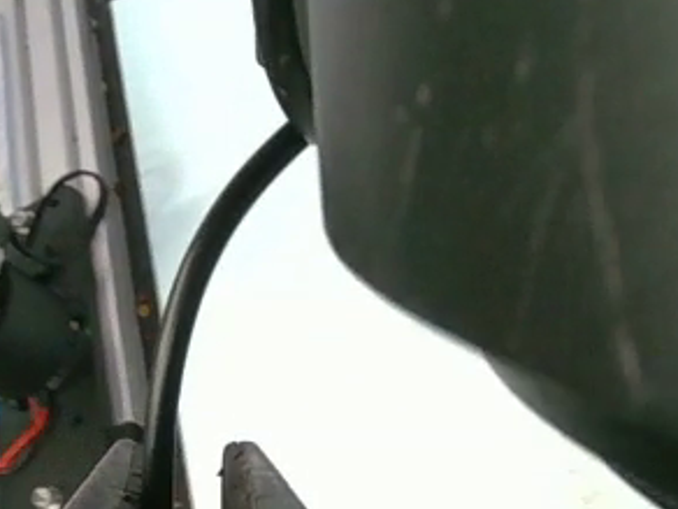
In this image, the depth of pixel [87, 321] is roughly 20.2 inches.
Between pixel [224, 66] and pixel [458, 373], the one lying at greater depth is pixel [224, 66].
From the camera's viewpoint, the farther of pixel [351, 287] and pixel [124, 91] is pixel [124, 91].
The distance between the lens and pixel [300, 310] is 18.6 inches.
